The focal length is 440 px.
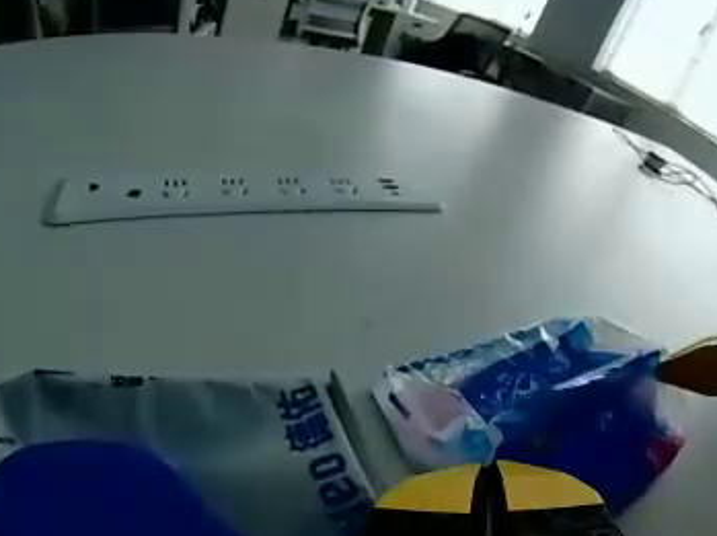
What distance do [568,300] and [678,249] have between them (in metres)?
0.303

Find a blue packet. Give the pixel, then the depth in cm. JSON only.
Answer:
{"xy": [565, 403], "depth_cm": 14.3}

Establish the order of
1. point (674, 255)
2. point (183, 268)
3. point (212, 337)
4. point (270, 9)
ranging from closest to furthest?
1. point (212, 337)
2. point (183, 268)
3. point (674, 255)
4. point (270, 9)

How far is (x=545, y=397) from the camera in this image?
145 mm

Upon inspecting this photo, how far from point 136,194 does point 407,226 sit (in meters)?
0.190

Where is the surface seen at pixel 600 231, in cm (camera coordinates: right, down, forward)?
(24.8, -4.0, 39.8)

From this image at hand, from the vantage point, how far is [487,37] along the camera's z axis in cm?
230.6

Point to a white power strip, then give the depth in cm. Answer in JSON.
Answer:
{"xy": [241, 198], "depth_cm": 28.2}

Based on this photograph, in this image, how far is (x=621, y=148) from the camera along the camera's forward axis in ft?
2.801

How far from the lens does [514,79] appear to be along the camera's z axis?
2284 millimetres

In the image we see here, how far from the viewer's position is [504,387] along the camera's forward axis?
154mm

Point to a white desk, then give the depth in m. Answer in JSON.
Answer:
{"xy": [596, 228], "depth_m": 0.400}

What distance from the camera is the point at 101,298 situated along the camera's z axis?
186 millimetres

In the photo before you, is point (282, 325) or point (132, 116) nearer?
point (282, 325)

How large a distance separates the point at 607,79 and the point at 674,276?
2246 millimetres

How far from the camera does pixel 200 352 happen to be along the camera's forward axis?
180 millimetres

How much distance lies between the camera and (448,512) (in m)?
0.081

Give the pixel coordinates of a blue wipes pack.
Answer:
[105, 522]

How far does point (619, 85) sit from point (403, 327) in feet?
8.082

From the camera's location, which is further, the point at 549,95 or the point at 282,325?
the point at 549,95

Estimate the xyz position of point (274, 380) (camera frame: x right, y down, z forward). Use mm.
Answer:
(-34, 42, 161)

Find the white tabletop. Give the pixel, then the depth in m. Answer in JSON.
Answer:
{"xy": [557, 185], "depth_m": 0.471}
